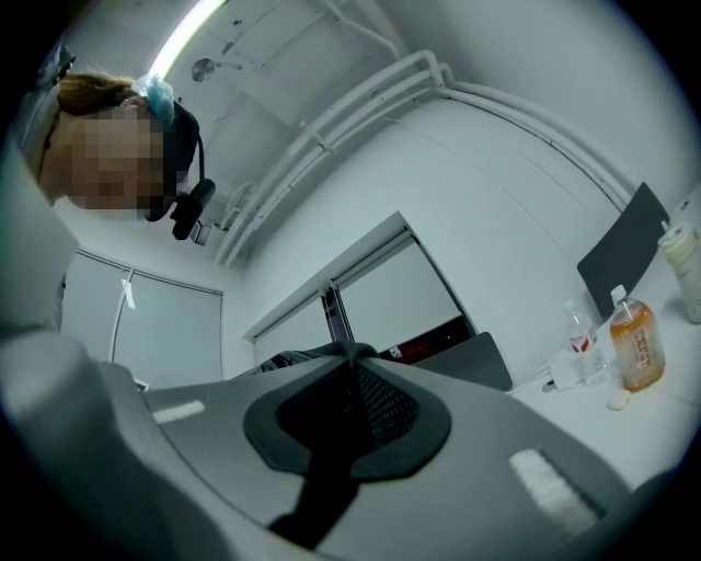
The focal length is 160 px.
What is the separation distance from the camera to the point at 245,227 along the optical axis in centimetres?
174.7

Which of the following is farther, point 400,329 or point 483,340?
point 400,329

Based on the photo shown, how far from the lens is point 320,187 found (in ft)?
4.95

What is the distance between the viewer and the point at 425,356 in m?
0.82

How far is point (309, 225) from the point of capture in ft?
4.64

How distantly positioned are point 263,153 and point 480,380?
2.89 metres

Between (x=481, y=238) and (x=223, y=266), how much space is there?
8.949 feet

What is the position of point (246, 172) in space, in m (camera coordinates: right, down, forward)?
(-1.476, -1.492, 1.843)

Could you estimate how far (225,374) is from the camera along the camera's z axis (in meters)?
1.33

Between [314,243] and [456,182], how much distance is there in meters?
1.05

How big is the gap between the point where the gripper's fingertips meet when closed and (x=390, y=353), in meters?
0.94

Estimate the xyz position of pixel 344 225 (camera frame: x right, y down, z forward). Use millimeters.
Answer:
(-56, -384, 1142)

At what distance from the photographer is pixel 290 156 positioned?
4.044ft

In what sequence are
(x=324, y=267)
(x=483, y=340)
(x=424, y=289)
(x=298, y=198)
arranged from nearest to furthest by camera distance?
1. (x=483, y=340)
2. (x=424, y=289)
3. (x=324, y=267)
4. (x=298, y=198)

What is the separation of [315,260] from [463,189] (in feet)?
3.46

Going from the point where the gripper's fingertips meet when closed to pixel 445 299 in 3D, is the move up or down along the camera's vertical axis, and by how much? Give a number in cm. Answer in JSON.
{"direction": "down", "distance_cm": 5.9}

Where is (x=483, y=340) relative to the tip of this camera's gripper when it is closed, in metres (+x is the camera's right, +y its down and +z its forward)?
(0.467, 0.162, 0.363)

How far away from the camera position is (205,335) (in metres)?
1.41

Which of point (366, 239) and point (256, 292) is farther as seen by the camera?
point (256, 292)

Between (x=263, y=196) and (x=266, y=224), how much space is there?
0.62m

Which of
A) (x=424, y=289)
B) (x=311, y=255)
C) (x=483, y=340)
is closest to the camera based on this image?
(x=483, y=340)

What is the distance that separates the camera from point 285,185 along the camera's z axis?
1.44 meters

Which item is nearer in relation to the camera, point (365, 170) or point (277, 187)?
point (365, 170)

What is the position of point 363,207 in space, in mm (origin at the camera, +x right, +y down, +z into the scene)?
(74, -491, 1080)

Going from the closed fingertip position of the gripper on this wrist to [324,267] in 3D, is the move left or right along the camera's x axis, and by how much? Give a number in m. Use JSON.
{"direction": "left", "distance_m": 0.188}

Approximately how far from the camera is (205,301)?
1578 millimetres

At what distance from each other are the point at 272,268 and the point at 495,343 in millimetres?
1816
